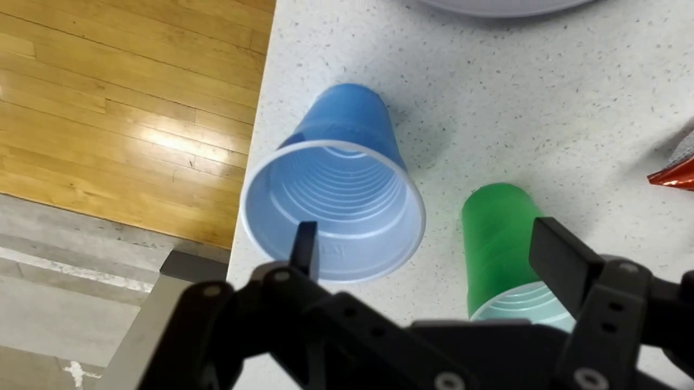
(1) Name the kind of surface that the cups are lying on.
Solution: A speckled white tabletop or counter
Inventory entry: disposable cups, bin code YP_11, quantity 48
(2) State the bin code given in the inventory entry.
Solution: The bin code is YP_11.
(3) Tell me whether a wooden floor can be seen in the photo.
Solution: Yes, at the upper left.
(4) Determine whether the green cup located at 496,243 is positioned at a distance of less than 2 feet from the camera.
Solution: yes
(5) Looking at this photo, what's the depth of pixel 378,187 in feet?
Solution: Along the camera's viewing axis, pixel 378,187 is 0.8 feet out.
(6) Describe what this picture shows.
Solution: A black gripper reaches over a speckled white surface holding a blue cup and a green cup, both lying on their sides, with a wooden floor visible at the upper left.
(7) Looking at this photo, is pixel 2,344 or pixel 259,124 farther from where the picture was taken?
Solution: As for pixel 2,344 and pixel 259,124, the farther away is pixel 2,344.
